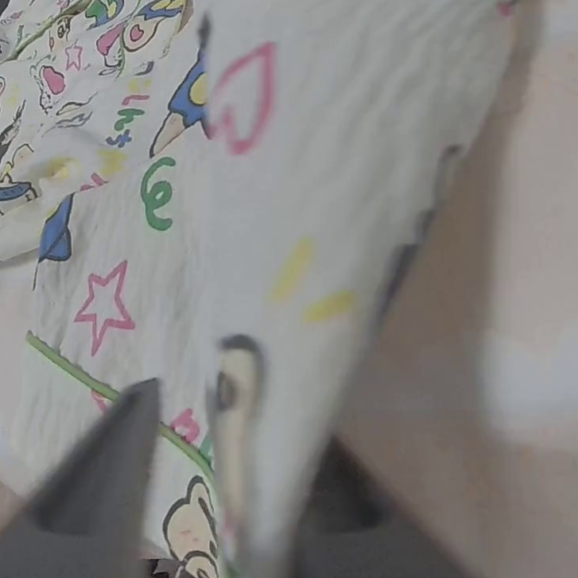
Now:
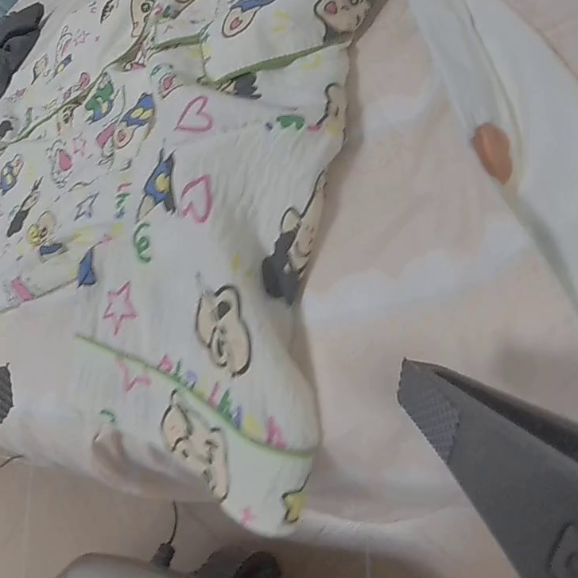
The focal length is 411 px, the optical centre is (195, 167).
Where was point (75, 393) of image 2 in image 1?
[25, 433]
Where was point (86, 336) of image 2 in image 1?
[46, 345]
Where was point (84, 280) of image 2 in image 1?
[51, 250]
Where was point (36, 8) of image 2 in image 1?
out of view
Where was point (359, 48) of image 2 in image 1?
out of view
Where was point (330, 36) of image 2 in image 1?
out of view
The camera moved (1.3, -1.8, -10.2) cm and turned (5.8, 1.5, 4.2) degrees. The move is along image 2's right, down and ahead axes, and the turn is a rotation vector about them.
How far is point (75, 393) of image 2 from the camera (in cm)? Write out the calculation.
Same point in image 1: (25, 433)
Lens distortion: too large to triangulate
Depth by eye: about 22.0 cm
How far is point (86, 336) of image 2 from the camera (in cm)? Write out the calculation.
Same point in image 1: (46, 345)
Lens distortion: too large to triangulate
Depth by eye: about 22.9 cm
